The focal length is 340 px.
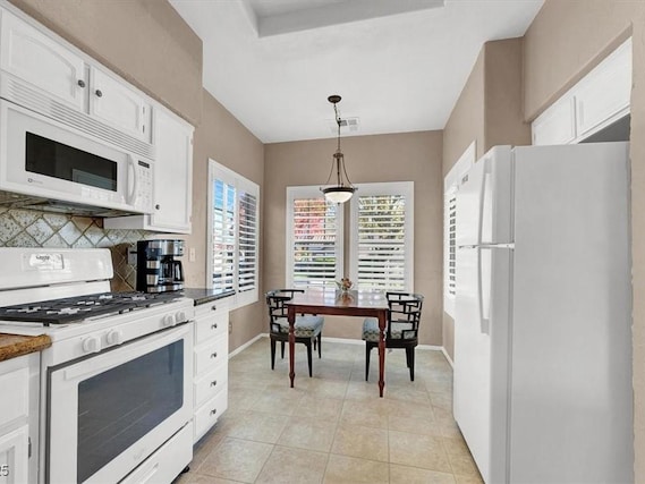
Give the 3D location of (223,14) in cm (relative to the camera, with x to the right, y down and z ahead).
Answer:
(-69, -159, 232)

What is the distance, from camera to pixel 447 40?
2.64 meters

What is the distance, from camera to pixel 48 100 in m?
1.41

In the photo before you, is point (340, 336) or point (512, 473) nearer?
point (512, 473)

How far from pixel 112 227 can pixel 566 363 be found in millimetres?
2611

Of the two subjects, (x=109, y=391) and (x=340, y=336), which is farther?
(x=340, y=336)

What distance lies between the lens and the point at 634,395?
1525 mm

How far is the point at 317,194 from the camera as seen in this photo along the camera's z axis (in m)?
4.78

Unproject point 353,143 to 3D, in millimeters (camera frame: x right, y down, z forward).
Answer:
(418, -1383, 4736)

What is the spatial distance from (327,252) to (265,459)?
2979 mm

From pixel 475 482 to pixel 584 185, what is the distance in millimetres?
1651

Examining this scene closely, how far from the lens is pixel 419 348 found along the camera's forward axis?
446 cm

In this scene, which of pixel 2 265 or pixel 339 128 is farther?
pixel 339 128

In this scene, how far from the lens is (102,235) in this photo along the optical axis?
208cm

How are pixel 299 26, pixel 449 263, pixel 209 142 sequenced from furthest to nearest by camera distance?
1. pixel 449 263
2. pixel 209 142
3. pixel 299 26

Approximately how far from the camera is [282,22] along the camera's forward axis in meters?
2.50

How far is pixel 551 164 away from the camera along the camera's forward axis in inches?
65.7

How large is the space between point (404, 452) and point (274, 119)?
11.9 ft

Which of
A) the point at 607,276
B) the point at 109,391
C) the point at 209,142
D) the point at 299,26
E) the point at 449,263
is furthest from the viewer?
the point at 449,263

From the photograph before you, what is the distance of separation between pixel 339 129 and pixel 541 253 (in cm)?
322

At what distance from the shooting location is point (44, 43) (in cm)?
142

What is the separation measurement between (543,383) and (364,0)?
2579mm

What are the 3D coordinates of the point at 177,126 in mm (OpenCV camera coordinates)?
(-1048, -832, 2371)
